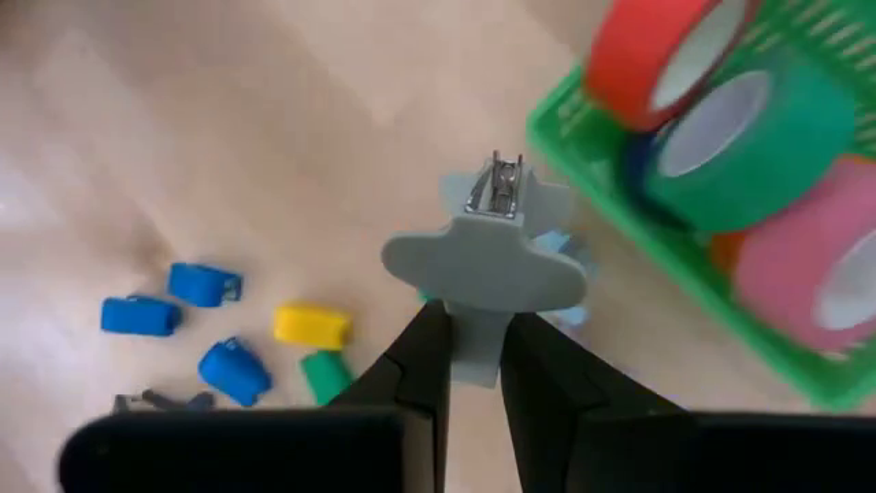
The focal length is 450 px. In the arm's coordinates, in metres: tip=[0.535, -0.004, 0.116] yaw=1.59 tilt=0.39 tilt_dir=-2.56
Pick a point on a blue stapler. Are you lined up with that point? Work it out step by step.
Blue stapler: at (201, 285)
Where the gripper would land: (479, 322)
Offset right in the picture ~ -0.160 m
Offset up in the picture ~ -0.007 m, ignoring height (the point only appears above the landing spot because of the viewpoint)
Picture right, in the arm's axes = (cos(yaw), sin(yaw)) = (cos(1.59), sin(1.59)) = (-0.019, 1.000)
Picture up, in the arm's axes = (-sin(yaw), cos(yaw)) = (-1.000, -0.019)
Move = offset right * picture right + offset up * picture up = -0.160 * (-0.019, 1.000) + (-0.007) * (-1.000, -0.019) = (0.010, -0.160) m
Target = tip + move = (0.535, -0.004) + (0.010, -0.160) = (0.545, -0.164) m
Distance to move = sqrt(0.010**2 + (-0.160)**2) = 0.160 m
Lined up (within 0.02 m)? 0.160 >= 0.02, so no
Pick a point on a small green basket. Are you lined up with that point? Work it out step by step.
Small green basket: at (819, 26)
Where the gripper would land: (479, 322)
Offset right in the picture ~ 0.118 m
Offset up in the picture ~ 0.101 m
Picture right, in the arm's axes = (cos(yaw), sin(yaw)) = (cos(1.59), sin(1.59)) = (-0.019, 1.000)
Picture up, in the arm's axes = (-sin(yaw), cos(yaw)) = (-1.000, -0.019)
Move = offset right * picture right + offset up * picture up = 0.118 * (-0.019, 1.000) + 0.101 * (-1.000, -0.019) = (-0.103, 0.116) m
Target = tip + move = (0.535, -0.004) + (-0.103, 0.116) = (0.432, 0.112) m
Distance to move = sqrt((-0.103)**2 + 0.116**2) = 0.155 m
Lined up (within 0.02 m)? 0.155 >= 0.02, so no
